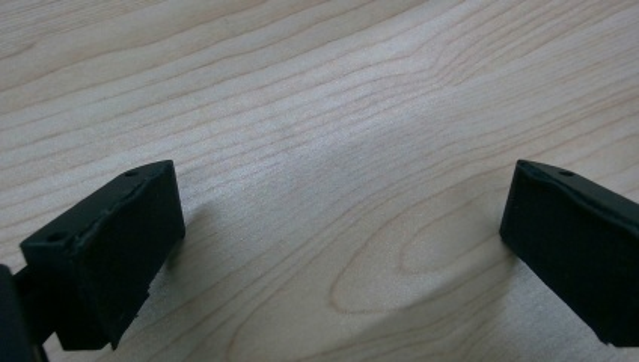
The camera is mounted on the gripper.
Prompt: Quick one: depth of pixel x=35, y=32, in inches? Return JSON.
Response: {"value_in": 4.8}

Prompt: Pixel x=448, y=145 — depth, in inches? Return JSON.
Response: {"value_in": 4.2}

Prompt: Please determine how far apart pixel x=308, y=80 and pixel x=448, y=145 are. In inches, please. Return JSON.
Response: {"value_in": 2.1}

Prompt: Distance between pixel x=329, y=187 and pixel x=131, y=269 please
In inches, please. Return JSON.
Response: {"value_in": 2.2}

